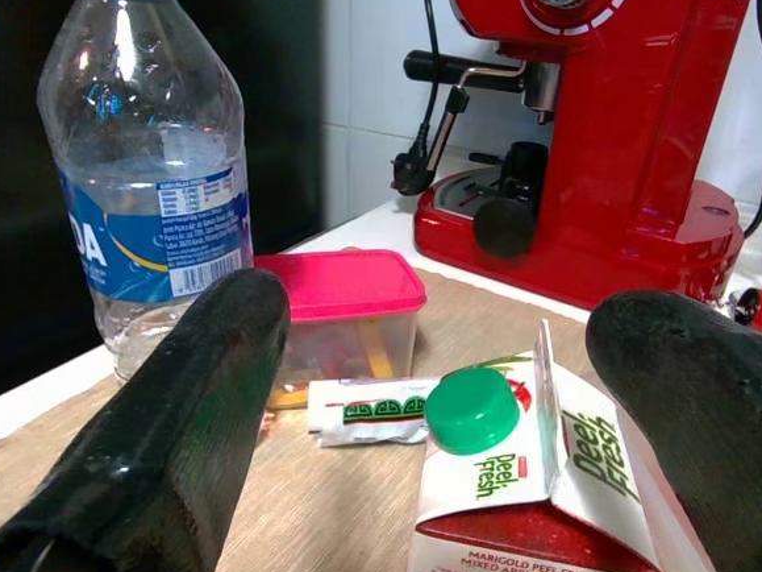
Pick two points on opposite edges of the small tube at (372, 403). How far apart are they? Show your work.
True span: about 3.0 cm
Edges: (372, 379), (373, 442)
Span in pixels = sqrt((373 - 372)^2 + (442 - 379)^2) = 63 px
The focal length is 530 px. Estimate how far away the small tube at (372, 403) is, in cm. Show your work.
Depth = focal length * true span / span in pixels = 530 * 3.0 / 63 = 25.2 cm
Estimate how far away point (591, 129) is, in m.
0.366
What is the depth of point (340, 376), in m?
0.285
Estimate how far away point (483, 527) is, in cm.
14.3
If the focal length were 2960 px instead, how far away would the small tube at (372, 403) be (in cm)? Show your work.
Depth = focal length * true span / span in pixels = 2960 * 3.0 / 63 = 141.0 cm
